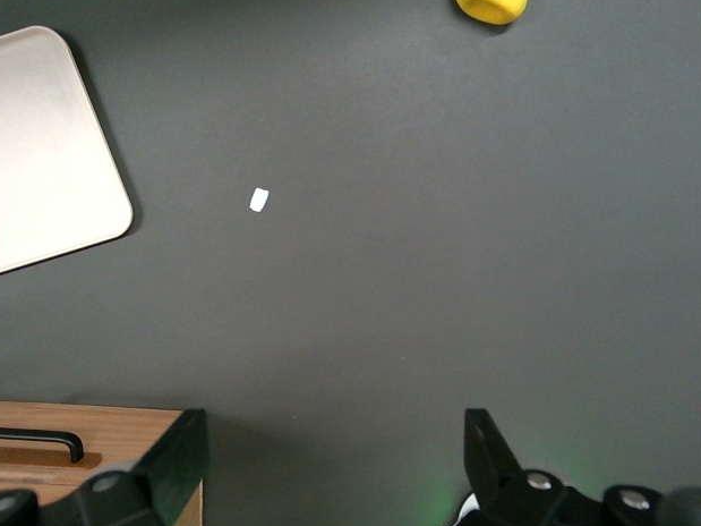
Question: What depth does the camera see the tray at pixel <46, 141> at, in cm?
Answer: Approximately 56.9 cm

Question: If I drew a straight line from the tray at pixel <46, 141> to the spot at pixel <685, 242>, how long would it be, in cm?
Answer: Approximately 86.6 cm

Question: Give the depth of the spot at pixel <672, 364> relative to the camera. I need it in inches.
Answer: Approximately 24.3 in

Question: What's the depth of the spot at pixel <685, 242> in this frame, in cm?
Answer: Approximately 58.8 cm

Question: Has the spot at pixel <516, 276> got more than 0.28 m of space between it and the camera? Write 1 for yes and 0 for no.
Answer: 1

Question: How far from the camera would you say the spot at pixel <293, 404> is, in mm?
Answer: Approximately 630 mm

